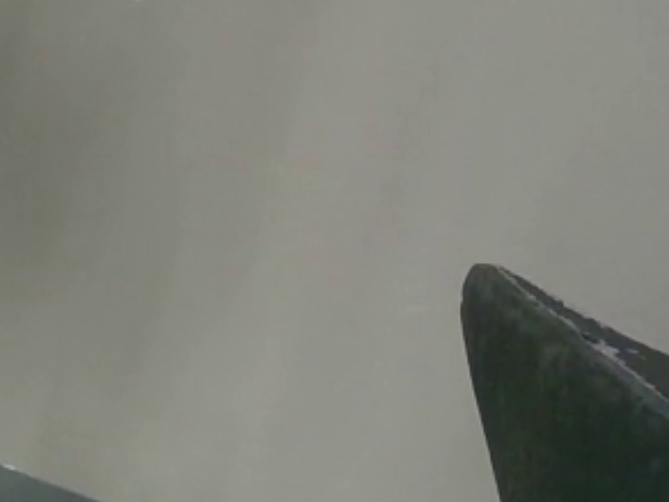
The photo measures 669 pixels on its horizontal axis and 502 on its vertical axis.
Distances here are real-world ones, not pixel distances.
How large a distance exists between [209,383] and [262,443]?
0.038m

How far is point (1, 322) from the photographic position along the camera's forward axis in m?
0.428

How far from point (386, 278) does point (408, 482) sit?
0.321 feet

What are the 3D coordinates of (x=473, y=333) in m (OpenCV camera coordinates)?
(0.022, 0.013, 0.150)

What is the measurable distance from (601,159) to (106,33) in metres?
0.249

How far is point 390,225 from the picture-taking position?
1.455 ft

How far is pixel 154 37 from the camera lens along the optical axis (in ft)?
1.409

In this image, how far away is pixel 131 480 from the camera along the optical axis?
1.437ft

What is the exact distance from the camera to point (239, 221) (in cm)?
43.7

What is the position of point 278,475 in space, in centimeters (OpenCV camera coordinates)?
(-2.8, 10.7, 44.4)

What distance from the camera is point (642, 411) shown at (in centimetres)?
9.6

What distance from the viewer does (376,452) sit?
0.448 meters

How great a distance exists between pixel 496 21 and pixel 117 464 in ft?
0.929

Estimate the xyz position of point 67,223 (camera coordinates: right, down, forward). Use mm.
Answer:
(-131, -13, 429)

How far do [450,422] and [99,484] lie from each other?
17.2 cm

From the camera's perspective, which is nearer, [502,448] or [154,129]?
[502,448]

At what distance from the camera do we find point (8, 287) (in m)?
0.428

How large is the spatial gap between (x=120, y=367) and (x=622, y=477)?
1.185ft

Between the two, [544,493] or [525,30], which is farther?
[525,30]

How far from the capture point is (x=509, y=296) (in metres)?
0.134
